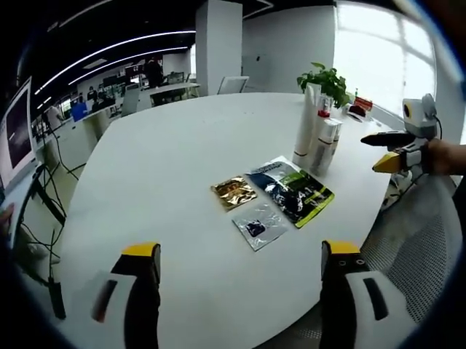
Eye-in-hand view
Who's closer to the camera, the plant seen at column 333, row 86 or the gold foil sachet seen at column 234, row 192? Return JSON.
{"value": "gold foil sachet"}
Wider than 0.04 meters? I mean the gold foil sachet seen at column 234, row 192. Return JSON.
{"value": true}
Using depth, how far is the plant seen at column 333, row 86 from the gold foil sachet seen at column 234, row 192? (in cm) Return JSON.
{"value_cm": 96.6}
